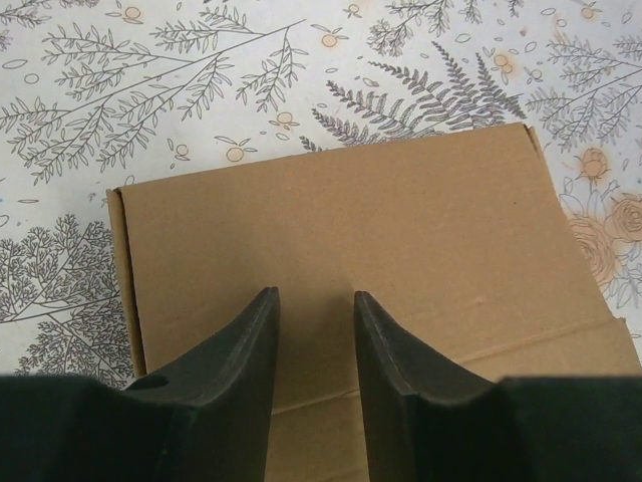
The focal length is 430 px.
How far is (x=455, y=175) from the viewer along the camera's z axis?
174mm

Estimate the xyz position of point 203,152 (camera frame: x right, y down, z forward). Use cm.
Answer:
(-6.0, -4.5, 22.2)

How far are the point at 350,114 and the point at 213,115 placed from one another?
74 millimetres

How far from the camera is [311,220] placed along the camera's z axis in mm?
161

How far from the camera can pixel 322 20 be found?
9.82 inches

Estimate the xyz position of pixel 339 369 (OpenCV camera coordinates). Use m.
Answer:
(0.007, 0.045, 0.151)

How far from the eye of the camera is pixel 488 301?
0.162 m

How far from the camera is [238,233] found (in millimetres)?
156

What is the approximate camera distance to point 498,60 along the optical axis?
0.262 meters

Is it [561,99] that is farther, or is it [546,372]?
[561,99]

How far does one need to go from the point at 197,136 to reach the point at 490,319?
165 mm

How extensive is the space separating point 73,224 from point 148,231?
0.079m

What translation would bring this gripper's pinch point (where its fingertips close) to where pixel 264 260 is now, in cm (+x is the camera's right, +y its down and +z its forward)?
(-2.0, -1.3, 0.6)

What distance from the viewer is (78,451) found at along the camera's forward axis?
3.4 centimetres

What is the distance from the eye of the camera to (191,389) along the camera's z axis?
0.070m

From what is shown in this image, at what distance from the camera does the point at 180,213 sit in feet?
0.508

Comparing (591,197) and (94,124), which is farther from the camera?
(591,197)

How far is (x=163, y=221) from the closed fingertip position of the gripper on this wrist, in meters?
0.062

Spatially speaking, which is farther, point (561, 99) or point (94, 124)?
point (561, 99)

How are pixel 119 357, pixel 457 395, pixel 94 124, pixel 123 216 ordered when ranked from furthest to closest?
pixel 94 124 → pixel 119 357 → pixel 123 216 → pixel 457 395

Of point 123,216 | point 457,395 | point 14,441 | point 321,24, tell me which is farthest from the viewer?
point 321,24

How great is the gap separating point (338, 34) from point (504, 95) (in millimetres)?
105

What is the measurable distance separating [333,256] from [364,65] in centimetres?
13.9

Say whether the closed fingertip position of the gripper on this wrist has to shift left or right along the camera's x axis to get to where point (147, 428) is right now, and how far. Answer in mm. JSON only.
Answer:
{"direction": "left", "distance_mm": 18}

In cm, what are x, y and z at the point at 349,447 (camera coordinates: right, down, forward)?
(1.0, 7.0, 14.4)

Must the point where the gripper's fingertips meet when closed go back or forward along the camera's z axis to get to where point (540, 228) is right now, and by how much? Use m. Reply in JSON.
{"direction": "forward", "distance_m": 0.023}

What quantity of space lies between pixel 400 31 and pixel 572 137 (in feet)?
0.399
